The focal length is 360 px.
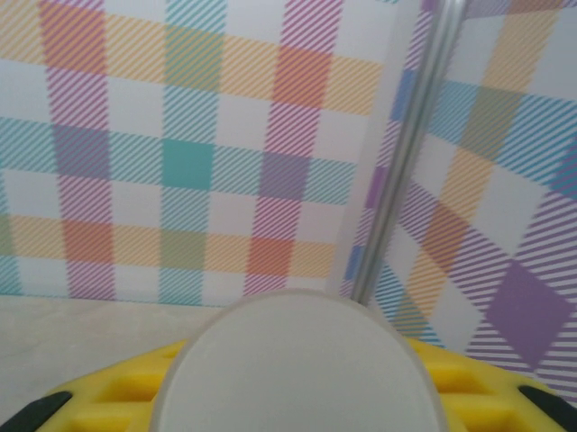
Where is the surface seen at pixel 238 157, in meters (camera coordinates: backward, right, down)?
(-0.632, -0.082, -0.108)

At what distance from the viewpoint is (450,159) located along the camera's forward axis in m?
0.544

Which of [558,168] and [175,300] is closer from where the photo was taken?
[558,168]

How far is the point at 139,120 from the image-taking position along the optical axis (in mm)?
585

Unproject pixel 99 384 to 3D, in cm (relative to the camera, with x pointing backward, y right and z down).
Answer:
(-6.5, -3.4, 3.1)

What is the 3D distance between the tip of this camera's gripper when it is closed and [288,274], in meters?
0.670

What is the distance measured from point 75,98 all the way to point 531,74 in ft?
2.099

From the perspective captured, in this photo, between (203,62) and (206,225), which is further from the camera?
(206,225)

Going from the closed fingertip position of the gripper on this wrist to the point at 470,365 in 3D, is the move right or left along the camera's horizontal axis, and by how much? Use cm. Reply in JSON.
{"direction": "right", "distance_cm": 3.5}

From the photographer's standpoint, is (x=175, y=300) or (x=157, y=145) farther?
(x=175, y=300)

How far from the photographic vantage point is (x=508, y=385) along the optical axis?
6.2 centimetres

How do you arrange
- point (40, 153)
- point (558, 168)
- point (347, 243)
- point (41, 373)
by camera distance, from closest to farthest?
1. point (558, 168)
2. point (41, 373)
3. point (40, 153)
4. point (347, 243)

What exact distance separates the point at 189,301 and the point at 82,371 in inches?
9.34

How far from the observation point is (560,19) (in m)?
0.381

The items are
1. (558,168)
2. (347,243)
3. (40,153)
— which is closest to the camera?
(558,168)

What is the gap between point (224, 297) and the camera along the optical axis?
29.82 inches

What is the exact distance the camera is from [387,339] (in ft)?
0.215

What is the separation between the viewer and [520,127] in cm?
41.7

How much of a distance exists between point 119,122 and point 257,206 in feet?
0.909

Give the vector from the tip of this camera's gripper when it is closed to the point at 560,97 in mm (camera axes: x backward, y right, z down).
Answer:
(-278, 290, -162)

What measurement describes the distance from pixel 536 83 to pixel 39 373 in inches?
31.02

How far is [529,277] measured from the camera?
385mm

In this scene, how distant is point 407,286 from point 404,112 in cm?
31.1

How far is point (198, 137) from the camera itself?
1.995 ft

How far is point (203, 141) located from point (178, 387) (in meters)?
0.587

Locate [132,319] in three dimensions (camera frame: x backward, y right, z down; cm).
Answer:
(-67.3, -29.0, 19.6)

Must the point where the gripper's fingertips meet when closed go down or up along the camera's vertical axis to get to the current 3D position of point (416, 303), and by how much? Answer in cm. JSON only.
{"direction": "down", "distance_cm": 11.1}
